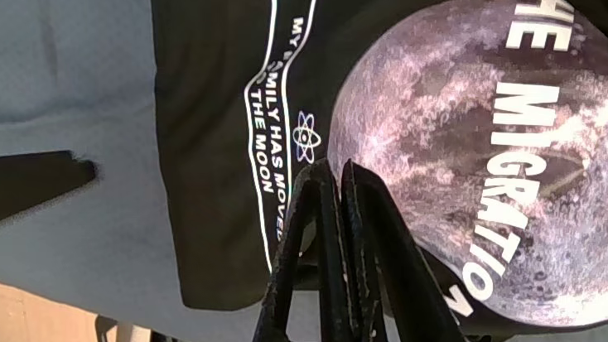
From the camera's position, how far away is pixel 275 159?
0.839 ft

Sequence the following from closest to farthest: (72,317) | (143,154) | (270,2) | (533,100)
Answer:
(533,100) < (270,2) < (143,154) < (72,317)

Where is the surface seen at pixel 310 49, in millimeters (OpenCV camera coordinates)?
(3, -54, 240)

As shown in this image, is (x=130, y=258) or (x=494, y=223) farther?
(x=130, y=258)

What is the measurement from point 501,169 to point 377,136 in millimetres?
46

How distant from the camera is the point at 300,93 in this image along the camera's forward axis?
0.241 metres

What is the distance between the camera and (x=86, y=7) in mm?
339

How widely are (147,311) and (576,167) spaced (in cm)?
34.2

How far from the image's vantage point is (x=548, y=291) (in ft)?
0.639

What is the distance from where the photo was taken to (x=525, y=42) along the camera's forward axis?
7.15 inches

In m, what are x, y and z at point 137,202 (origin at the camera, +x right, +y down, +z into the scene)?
(-0.117, 0.022, 0.373)

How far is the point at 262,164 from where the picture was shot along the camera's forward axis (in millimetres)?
260

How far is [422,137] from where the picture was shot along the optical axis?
0.196 metres

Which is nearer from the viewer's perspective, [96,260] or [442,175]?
[442,175]

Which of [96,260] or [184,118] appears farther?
[96,260]

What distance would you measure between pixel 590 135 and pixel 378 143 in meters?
0.071

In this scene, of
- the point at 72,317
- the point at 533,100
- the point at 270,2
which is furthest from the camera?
the point at 72,317

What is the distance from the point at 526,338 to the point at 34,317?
1.326 metres

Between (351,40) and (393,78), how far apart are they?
35mm

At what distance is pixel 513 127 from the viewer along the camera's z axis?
0.605 ft

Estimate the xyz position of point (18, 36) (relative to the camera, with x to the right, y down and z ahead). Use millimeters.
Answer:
(-197, -93, 365)

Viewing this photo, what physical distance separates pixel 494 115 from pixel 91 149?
282mm

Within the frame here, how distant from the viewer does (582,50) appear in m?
0.176
